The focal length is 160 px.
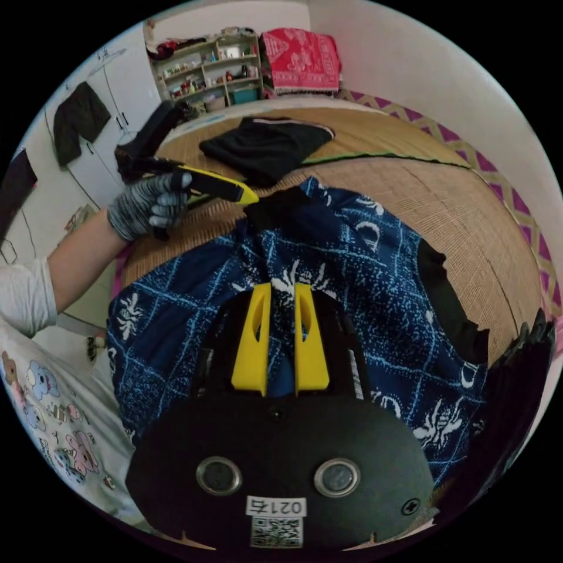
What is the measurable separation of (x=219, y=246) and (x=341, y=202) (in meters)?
0.214

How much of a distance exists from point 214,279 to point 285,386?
156mm

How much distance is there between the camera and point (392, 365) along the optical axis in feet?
0.505

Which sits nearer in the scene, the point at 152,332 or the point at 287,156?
the point at 152,332

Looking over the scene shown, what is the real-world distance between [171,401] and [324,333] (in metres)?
0.210

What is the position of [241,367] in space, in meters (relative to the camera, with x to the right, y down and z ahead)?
(-0.017, 0.035, 0.065)

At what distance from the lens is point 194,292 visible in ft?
0.669

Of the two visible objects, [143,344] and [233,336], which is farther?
[143,344]

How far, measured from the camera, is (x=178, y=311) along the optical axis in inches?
7.77

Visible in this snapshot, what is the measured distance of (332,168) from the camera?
313 mm

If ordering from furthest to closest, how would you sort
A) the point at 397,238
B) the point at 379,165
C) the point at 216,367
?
the point at 379,165 → the point at 397,238 → the point at 216,367

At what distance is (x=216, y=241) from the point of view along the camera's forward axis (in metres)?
0.236

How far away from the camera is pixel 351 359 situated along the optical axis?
66mm

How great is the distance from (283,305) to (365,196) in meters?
0.247

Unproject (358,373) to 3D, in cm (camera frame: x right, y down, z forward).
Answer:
(3.3, 3.7, 6.0)

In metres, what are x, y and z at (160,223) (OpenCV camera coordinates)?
(-0.176, -0.090, 0.193)

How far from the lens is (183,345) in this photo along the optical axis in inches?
7.05

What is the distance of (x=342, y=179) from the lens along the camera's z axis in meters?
0.295

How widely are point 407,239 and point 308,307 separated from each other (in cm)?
23.8

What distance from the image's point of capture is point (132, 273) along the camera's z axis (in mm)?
237

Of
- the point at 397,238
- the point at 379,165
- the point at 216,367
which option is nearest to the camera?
the point at 216,367

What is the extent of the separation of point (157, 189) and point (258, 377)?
24.6 cm

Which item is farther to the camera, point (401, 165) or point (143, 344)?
point (401, 165)
